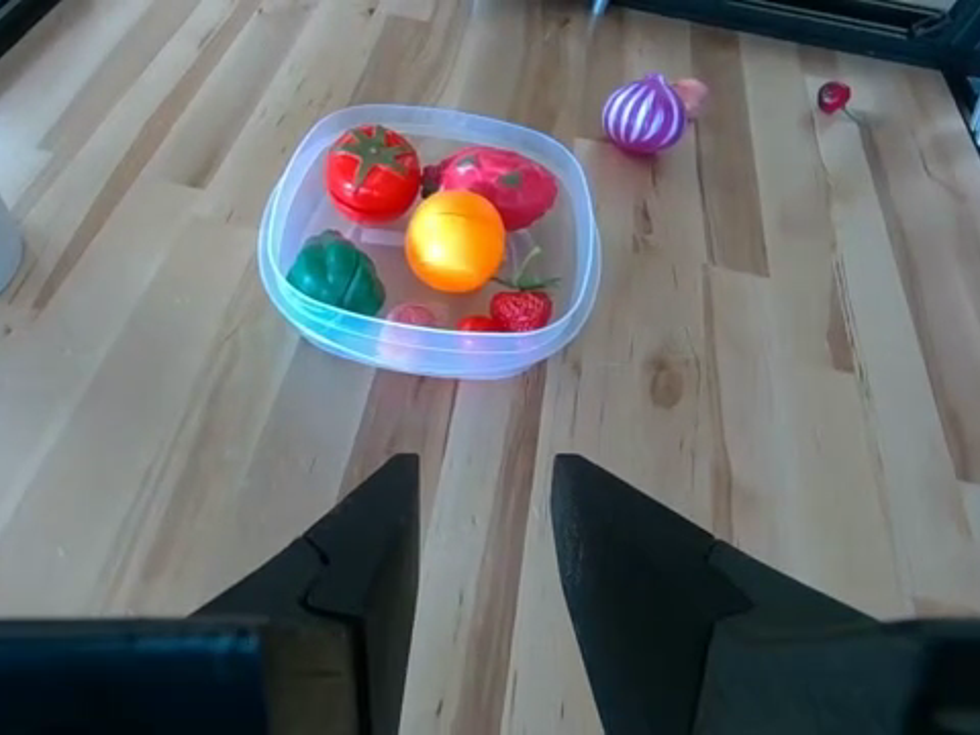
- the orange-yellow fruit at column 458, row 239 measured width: 5 cm
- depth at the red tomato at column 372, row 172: 35 cm
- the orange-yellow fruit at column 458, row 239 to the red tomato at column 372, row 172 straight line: 6 cm
